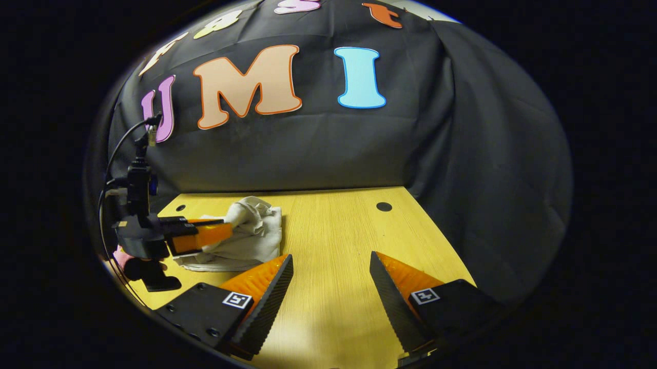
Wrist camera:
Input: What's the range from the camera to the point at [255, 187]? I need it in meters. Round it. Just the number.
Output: 0.59
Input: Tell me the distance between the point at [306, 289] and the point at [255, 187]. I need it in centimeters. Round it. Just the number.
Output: 46
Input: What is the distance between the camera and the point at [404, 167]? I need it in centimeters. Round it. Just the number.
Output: 60
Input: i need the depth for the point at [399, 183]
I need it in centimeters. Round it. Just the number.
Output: 64
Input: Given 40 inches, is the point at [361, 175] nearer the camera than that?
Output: Yes
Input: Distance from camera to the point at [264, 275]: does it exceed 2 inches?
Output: Yes
